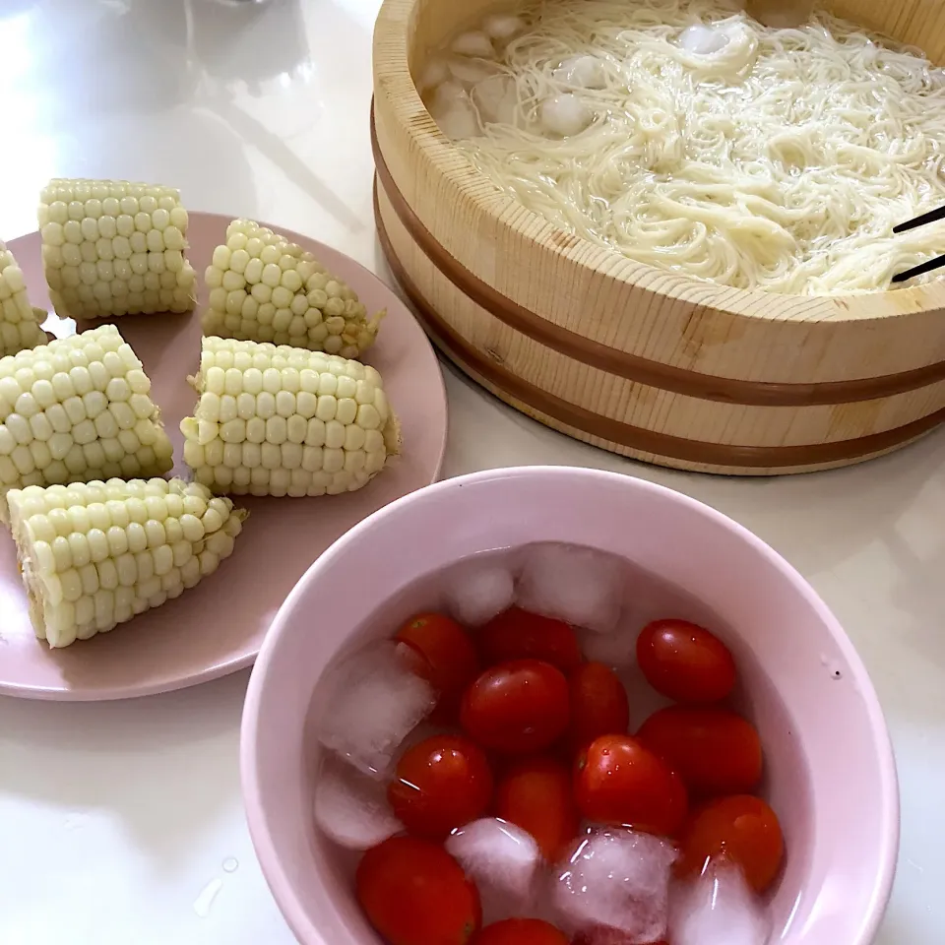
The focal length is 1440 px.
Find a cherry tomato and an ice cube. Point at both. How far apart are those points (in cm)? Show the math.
Cherry tomato: pixel (706, 748), depth: about 35.4 cm
Ice cube: pixel (372, 706), depth: about 36.0 cm
Gap across the image: about 8.3 cm
Depth gap = 36.0 - 35.4 = 0.6 cm
Straight-line distance = sqrt(gap across the image^2 + depth gap^2) = sqrt(8.3^2 + 0.6^2) = 8.3 cm
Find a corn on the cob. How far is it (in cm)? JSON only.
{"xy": [115, 548], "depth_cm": 39.8}
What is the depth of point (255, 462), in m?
0.431
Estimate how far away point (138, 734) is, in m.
0.405
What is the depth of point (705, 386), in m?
0.441
